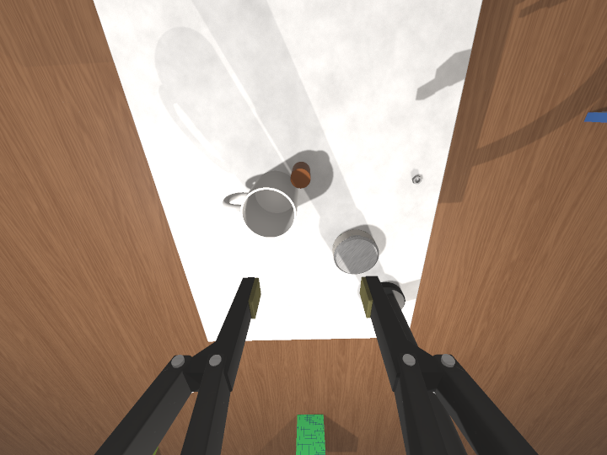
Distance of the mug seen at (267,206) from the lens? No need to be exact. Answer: I'd say 0.43 meters.
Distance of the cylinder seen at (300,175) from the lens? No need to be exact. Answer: I'd say 0.36 meters.
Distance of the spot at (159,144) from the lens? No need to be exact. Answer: I'd say 0.39 meters.
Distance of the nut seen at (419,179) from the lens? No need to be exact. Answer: I'd say 0.41 meters.
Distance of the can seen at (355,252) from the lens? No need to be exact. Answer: I'd say 0.44 meters.
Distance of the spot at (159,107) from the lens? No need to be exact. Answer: I'd say 0.36 meters.
